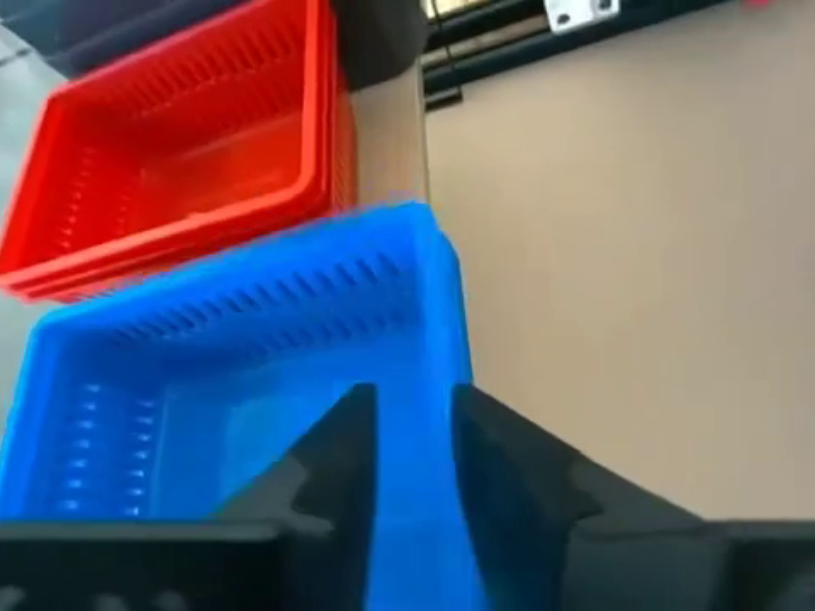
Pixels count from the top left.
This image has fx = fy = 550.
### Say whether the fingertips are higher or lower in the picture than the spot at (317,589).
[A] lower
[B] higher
B

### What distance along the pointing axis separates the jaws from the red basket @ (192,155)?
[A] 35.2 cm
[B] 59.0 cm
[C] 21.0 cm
C

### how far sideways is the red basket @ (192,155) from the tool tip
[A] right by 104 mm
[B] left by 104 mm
B

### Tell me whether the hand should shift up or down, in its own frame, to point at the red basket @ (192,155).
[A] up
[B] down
A

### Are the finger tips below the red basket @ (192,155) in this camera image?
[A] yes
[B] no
A

